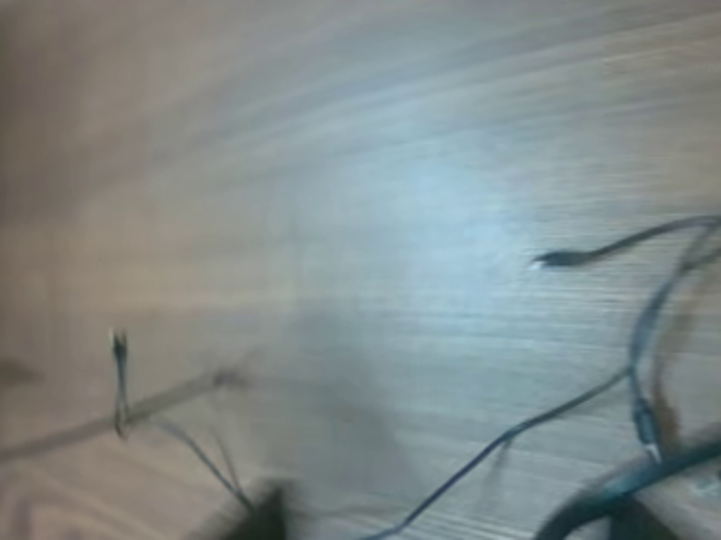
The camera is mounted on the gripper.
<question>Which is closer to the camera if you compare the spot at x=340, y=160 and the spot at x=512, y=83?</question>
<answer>The spot at x=512, y=83</answer>
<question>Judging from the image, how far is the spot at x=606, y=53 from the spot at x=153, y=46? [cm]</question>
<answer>Approximately 47.2 centimeters</answer>
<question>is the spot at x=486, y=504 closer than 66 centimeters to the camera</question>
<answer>Yep</answer>
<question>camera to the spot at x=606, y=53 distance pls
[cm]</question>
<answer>Approximately 37.2 centimeters</answer>
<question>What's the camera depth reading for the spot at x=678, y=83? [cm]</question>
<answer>Approximately 34.4 centimeters</answer>
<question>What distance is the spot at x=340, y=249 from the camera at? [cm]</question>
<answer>Approximately 51.3 centimeters</answer>
